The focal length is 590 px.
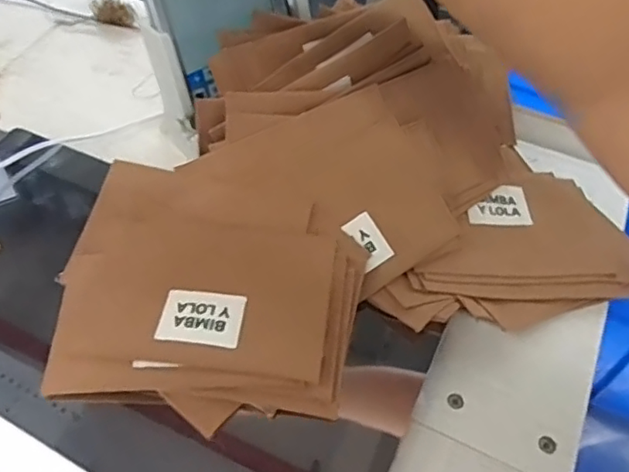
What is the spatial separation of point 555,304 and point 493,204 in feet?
0.333

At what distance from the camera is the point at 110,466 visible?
0.377m

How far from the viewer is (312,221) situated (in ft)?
1.487

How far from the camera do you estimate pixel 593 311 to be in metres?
0.484

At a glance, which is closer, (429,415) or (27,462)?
(27,462)

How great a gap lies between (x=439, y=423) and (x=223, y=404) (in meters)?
0.154

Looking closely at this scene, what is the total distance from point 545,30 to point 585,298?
27.7cm

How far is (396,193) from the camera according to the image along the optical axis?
472 millimetres

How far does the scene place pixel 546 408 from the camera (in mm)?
436

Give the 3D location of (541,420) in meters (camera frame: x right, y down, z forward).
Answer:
(0.165, 0.134, 0.430)

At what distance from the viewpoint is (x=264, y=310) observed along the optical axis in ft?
1.410

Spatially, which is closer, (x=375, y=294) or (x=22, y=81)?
(x=375, y=294)

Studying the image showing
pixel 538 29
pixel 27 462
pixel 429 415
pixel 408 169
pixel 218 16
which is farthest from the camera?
pixel 218 16

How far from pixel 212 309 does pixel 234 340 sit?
30mm

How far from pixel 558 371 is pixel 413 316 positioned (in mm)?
123

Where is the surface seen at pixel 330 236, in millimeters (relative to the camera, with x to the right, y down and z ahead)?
(12, 0, 451)

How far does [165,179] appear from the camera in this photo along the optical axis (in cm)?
47.0

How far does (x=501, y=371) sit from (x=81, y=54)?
57.7cm

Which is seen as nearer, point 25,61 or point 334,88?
point 334,88

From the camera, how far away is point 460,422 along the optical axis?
0.426 metres

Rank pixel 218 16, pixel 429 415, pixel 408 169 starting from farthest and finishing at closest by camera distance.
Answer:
1. pixel 218 16
2. pixel 408 169
3. pixel 429 415

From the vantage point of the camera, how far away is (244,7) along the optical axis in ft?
1.794

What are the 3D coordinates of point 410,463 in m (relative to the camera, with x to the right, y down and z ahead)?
(0.066, 0.155, 0.405)
